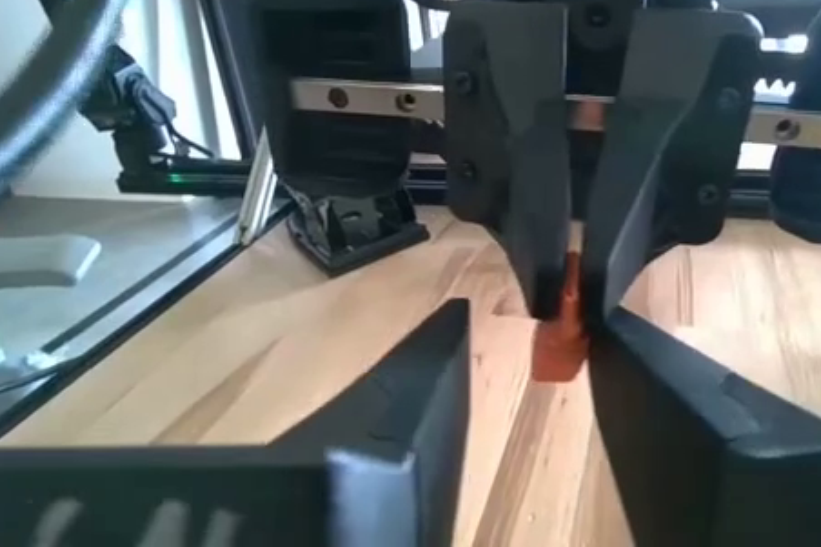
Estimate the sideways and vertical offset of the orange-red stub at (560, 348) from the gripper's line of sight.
Right by 4 mm, then down by 3 mm
